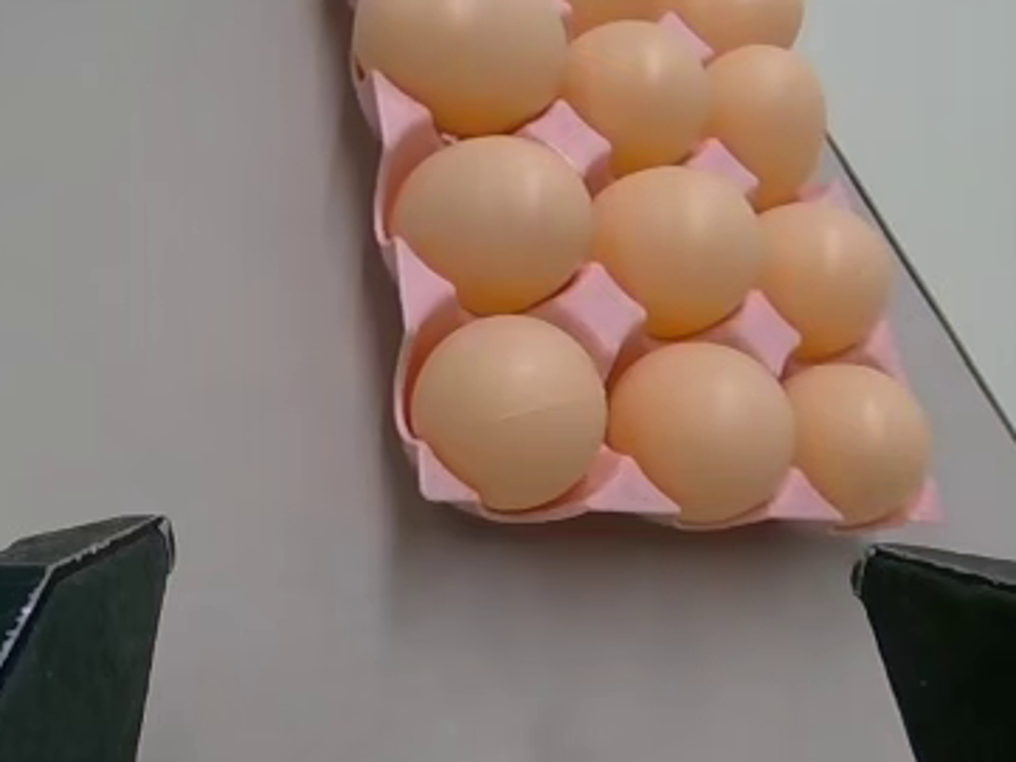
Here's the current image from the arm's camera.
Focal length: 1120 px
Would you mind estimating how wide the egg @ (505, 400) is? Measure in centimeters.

3.9

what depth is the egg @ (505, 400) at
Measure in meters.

0.208

